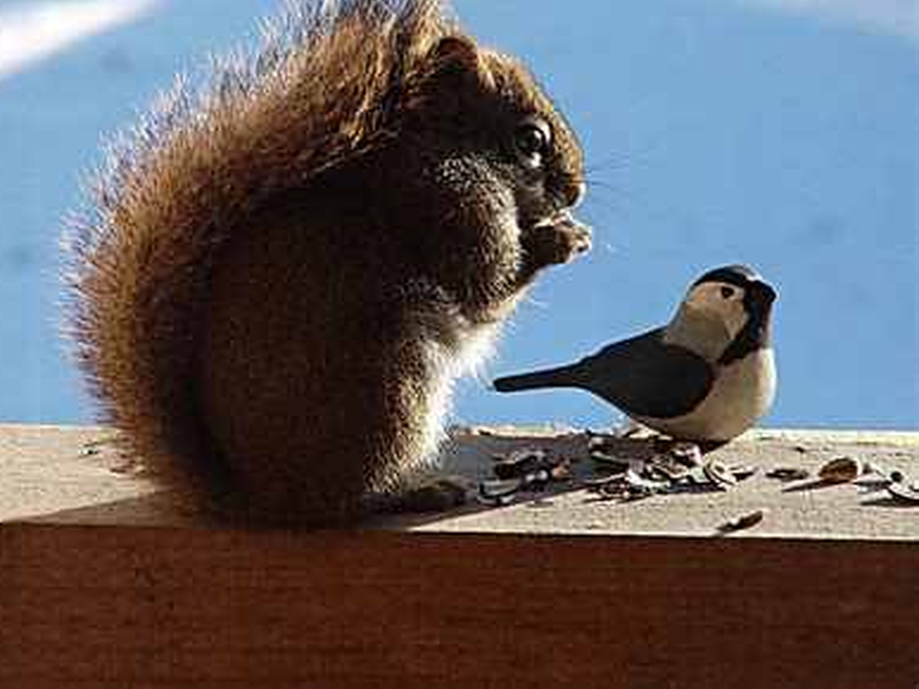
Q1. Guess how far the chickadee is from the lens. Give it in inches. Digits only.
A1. 41.6

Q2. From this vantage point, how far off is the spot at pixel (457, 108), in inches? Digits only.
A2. 39.5

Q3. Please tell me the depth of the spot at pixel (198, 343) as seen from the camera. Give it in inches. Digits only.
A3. 38.3

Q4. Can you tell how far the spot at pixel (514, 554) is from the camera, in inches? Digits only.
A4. 38.4

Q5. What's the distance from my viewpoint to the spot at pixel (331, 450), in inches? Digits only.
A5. 38.0

